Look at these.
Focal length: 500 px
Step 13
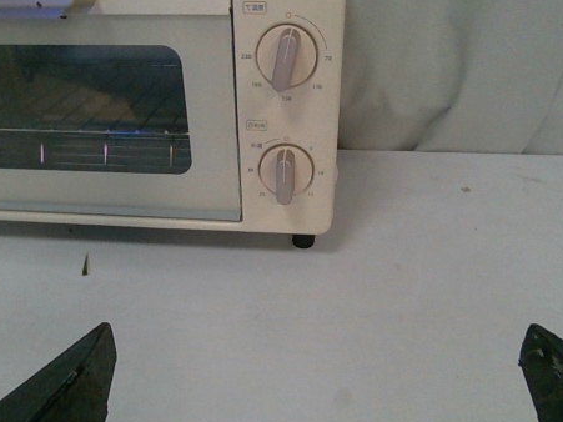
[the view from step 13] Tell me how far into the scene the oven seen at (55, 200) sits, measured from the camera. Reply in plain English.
About 37 cm from the camera.
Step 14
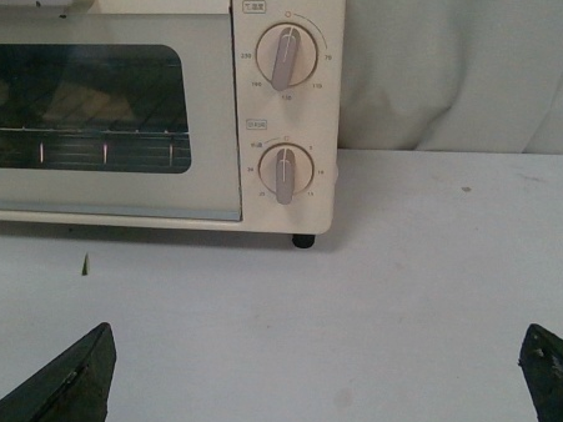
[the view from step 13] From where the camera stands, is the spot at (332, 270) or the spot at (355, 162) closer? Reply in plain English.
The spot at (332, 270), by the look of it.
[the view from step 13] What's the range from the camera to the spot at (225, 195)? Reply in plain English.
Roughly 35 cm from the viewpoint.
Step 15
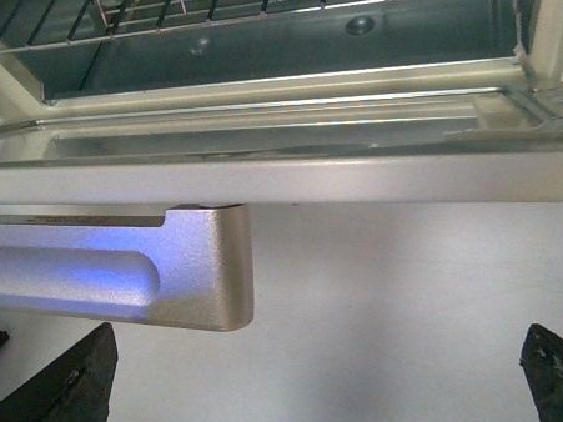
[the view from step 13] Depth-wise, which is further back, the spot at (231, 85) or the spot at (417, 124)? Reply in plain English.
The spot at (417, 124), by depth.
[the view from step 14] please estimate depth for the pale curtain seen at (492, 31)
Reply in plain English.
The camera is 48 cm from the pale curtain seen at (492, 31).
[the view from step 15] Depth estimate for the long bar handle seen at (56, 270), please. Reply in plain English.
About 13 cm from the camera.
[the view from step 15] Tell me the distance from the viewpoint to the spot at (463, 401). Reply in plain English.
Approximately 19 cm.
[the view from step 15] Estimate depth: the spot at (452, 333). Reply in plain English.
The spot at (452, 333) sits about 21 cm away.
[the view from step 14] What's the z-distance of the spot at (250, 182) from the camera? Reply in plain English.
It's roughly 34 cm from the lens.
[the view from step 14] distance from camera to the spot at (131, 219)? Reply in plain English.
I'd say 36 cm.
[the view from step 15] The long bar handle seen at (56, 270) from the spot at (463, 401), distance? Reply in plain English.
Just about 16 cm.
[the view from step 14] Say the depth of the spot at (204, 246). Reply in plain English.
Depth: 39 cm.
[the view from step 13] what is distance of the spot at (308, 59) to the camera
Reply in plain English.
Depth: 30 cm.
